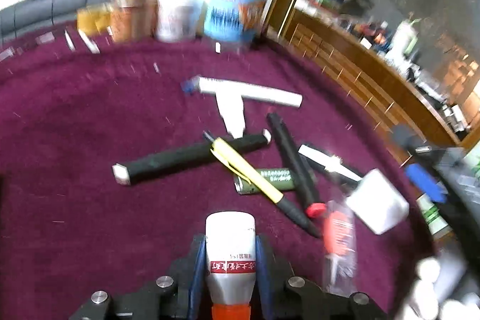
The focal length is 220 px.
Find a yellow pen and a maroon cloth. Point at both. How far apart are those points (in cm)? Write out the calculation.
Yellow pen: at (226, 155), depth ≈ 16.8 cm
Maroon cloth: at (49, 116), depth ≈ 17.2 cm
Gap across the image ≈ 20.6 cm
Depth gap = 17.2 - 16.8 = 0.4 cm
Total distance = sqrt(gap across the image^2 + depth gap^2) = sqrt(20.6^2 + 0.4^2) = 20.6 cm
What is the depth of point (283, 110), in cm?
27.2
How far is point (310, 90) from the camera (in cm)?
33.4
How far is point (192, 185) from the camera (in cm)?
17.4
